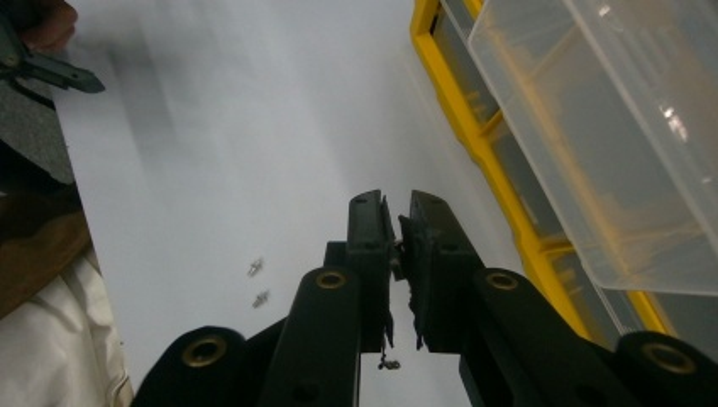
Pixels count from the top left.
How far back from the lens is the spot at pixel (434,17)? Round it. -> ~35cm
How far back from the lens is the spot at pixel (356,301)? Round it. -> ~7cm
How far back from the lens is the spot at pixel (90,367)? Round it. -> ~36cm
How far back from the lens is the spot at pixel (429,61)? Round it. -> ~37cm
